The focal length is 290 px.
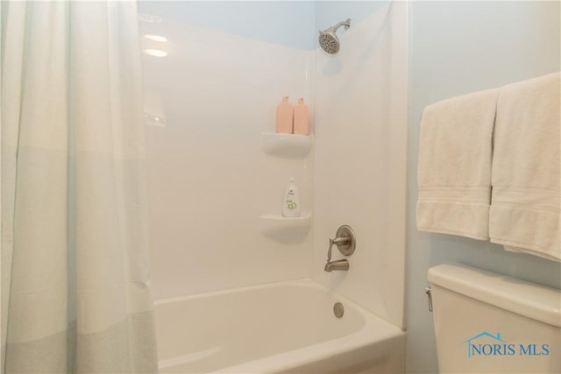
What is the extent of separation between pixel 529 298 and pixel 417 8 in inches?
39.2

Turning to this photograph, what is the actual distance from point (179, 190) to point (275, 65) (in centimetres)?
86

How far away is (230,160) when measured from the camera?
1532 millimetres

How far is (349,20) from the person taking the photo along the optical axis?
138 centimetres

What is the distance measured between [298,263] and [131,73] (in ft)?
4.28

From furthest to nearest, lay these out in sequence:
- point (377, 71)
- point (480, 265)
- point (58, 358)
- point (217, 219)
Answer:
point (217, 219)
point (377, 71)
point (480, 265)
point (58, 358)

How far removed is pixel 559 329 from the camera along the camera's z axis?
61 cm

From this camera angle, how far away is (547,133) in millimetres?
633

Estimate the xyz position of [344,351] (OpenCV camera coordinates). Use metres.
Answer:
(0.21, 0.55, 0.98)

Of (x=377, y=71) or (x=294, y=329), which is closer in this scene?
(x=377, y=71)

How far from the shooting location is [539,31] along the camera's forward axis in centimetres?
74

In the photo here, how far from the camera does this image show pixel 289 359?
0.91 m

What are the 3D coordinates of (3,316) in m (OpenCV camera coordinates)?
(-0.58, 0.27, 0.61)

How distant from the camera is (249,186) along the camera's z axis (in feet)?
5.17

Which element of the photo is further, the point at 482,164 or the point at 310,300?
the point at 310,300

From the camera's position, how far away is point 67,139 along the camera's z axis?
0.69 m

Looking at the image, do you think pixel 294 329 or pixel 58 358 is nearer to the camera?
pixel 58 358

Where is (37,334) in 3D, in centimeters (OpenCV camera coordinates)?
(-53, 32, 64)

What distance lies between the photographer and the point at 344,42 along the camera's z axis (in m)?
1.43

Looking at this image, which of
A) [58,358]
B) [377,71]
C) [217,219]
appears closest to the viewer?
[58,358]

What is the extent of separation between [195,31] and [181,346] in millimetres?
1522

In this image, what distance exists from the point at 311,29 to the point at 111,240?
1585 millimetres

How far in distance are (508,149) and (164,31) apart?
145cm
